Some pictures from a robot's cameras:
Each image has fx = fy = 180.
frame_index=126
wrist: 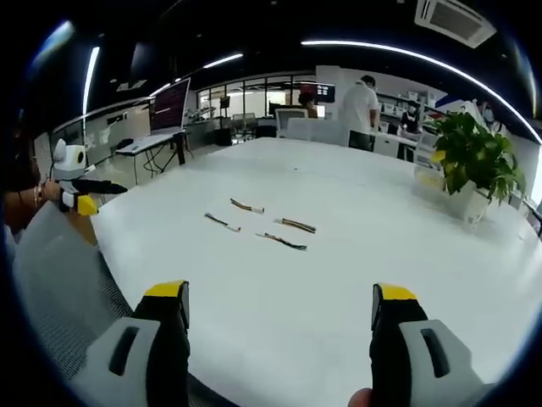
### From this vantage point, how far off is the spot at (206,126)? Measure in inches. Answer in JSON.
{"answer_in": 170.9}

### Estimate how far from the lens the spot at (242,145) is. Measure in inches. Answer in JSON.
{"answer_in": 39.7}

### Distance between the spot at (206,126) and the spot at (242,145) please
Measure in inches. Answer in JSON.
{"answer_in": 165.2}

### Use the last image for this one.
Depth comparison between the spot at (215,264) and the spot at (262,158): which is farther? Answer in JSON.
{"answer": "spot at (262,158)"}

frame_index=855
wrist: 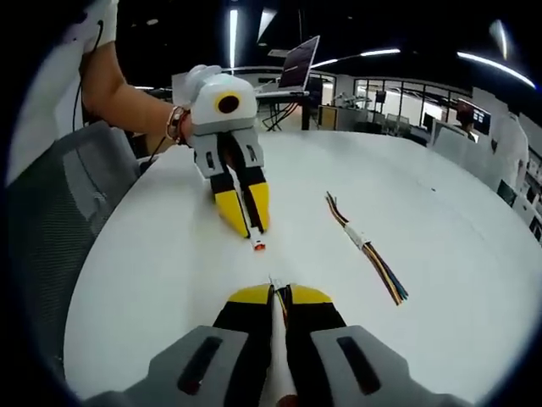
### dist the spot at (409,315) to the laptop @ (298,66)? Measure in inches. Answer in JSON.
{"answer_in": 31.3}

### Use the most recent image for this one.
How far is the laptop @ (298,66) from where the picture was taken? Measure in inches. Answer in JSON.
{"answer_in": 21.9}

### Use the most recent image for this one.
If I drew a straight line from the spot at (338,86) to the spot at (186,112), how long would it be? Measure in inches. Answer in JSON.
{"answer_in": 258.5}

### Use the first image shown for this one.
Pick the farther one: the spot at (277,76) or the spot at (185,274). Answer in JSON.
{"answer": "spot at (277,76)"}

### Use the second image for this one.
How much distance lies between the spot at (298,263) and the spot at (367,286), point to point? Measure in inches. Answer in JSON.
{"answer_in": 2.5}

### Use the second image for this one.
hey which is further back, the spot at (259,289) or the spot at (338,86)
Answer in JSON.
{"answer": "spot at (338,86)"}

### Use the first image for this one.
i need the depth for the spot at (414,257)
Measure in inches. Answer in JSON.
{"answer_in": 9.6}

